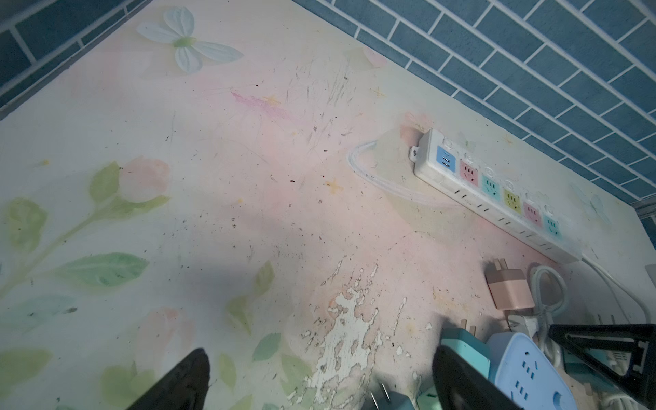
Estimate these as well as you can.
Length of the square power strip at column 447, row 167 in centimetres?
~30.1cm
